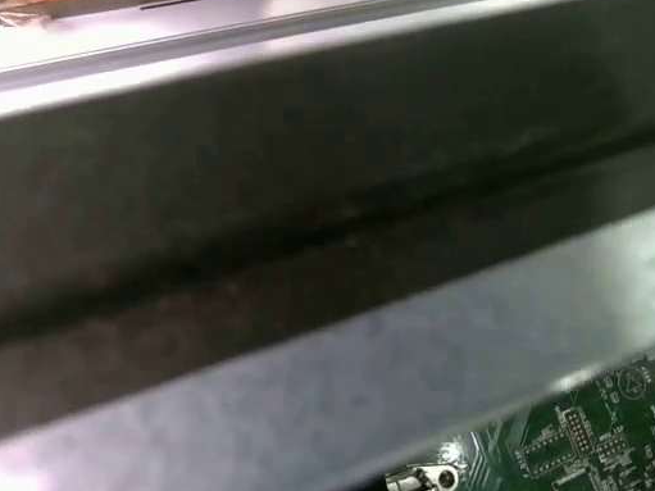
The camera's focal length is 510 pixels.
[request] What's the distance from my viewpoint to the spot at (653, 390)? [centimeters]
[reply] 19 cm.
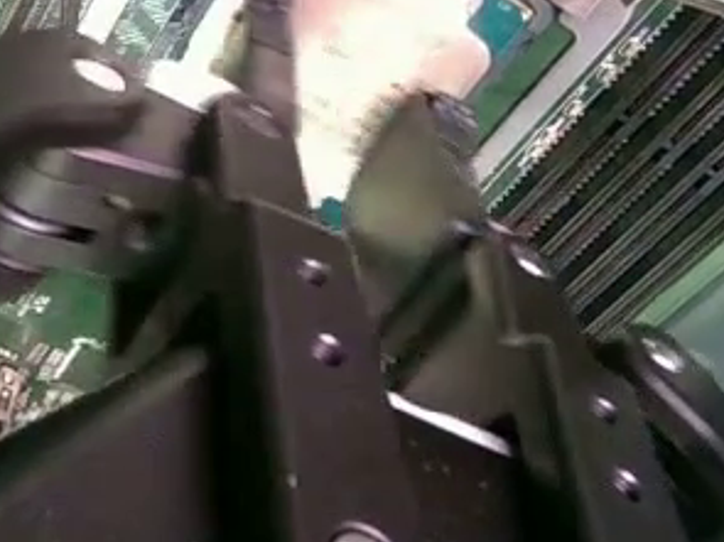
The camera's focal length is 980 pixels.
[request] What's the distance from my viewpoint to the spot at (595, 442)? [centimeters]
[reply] 9 cm.
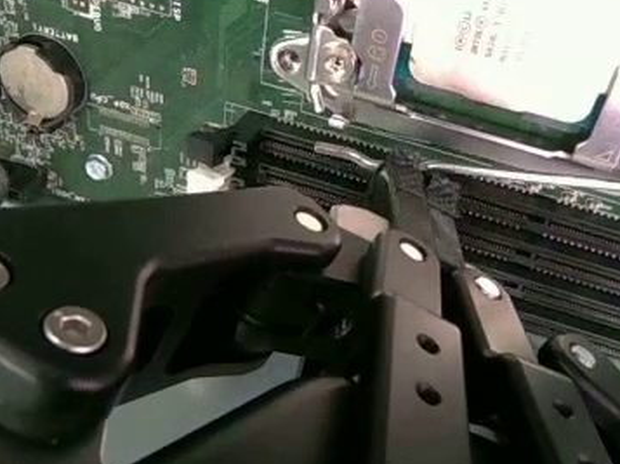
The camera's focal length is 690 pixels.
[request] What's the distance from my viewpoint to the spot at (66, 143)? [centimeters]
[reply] 20 cm.
